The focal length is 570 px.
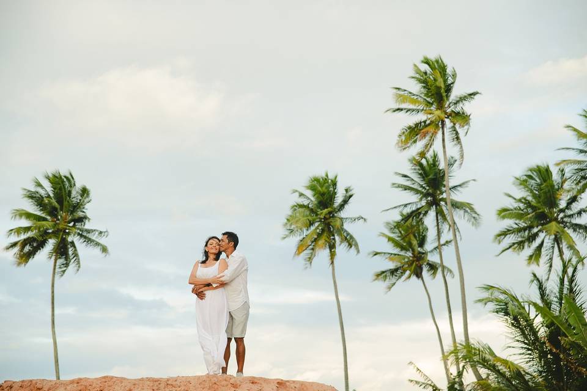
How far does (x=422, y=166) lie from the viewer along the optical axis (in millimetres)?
30688

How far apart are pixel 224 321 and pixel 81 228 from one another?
2375 cm

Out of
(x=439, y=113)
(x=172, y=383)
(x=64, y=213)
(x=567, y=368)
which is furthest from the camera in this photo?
(x=64, y=213)

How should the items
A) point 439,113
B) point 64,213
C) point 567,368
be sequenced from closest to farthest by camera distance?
point 567,368
point 439,113
point 64,213

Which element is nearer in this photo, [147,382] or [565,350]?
[147,382]

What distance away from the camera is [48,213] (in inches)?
1182

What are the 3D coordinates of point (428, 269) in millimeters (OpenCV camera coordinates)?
(8093, 4423, 34469)

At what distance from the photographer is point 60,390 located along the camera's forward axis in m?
8.19

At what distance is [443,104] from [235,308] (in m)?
19.5

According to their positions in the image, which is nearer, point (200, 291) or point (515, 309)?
point (200, 291)

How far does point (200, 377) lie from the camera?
27.2ft

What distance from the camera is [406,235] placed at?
32.5 m

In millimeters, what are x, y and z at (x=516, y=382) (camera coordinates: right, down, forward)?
(4482, 3756, 11547)

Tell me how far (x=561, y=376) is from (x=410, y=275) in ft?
75.1

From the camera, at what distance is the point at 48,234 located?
97.7ft

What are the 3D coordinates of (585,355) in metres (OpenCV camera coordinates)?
(5.52, 3.02, 10.85)

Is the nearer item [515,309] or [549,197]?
[515,309]

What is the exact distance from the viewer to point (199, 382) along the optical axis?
318 inches

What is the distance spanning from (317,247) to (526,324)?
18831 millimetres

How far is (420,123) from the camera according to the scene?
26.6 meters

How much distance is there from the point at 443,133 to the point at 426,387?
48.9 feet

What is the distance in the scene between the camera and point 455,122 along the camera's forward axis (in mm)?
25641

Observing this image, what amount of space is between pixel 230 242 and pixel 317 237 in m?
21.6
